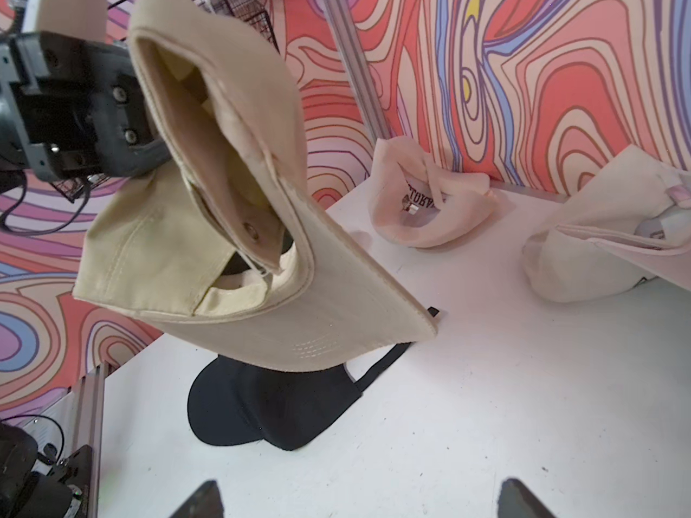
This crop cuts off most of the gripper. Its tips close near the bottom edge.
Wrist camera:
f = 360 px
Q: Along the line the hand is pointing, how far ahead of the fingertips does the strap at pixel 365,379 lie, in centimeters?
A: about 27.5 cm
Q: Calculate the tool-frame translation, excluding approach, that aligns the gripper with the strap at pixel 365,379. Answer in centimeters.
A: 0.2 cm left; 18.7 cm down
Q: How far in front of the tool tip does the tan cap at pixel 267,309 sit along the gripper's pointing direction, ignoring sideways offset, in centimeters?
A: about 9.6 cm
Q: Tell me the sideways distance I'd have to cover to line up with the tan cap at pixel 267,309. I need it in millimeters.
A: 49 mm left
